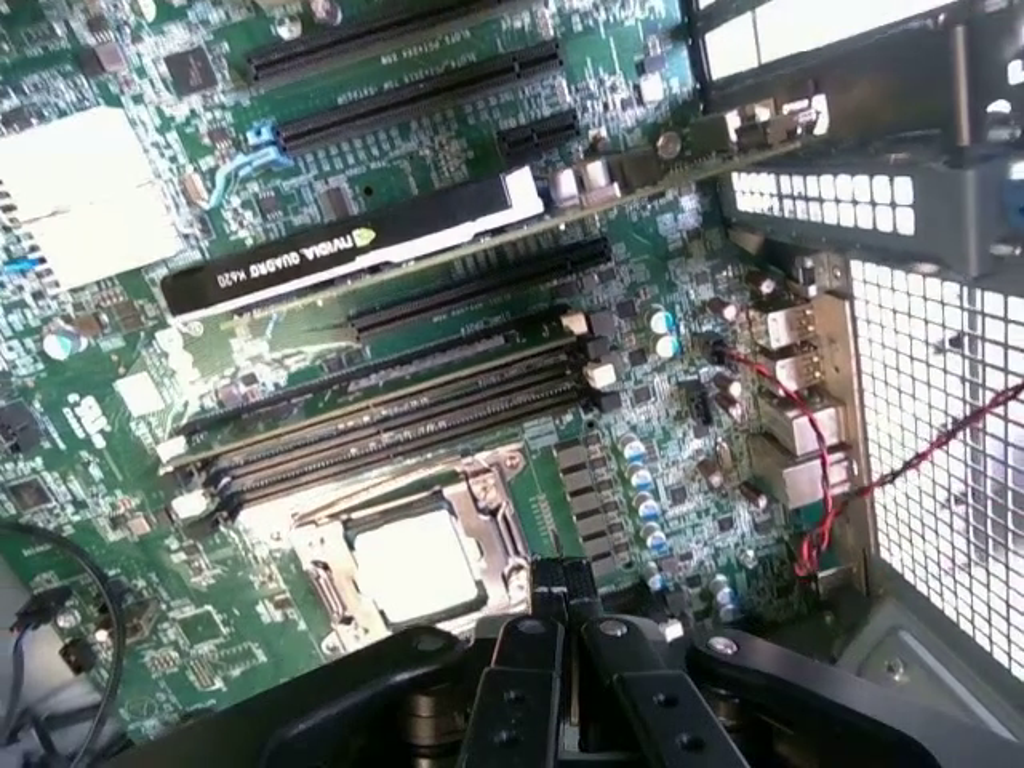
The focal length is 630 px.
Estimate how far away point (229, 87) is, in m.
0.19
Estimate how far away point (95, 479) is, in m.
0.23
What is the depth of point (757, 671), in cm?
9.2
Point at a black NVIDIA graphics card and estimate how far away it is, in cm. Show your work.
Location: (352, 256)
Opposite edges: (167, 301), (537, 191)
Apparent size = √((537 - 167)² + (301 - 191)²) = 386 px
Physical size ≈ 8.9 cm
Depth = focal length × physical size / apparent size = 630 × 8.9 / 386 = 14.5 cm
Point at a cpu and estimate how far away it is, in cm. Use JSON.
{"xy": [420, 568], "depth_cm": 24.3}
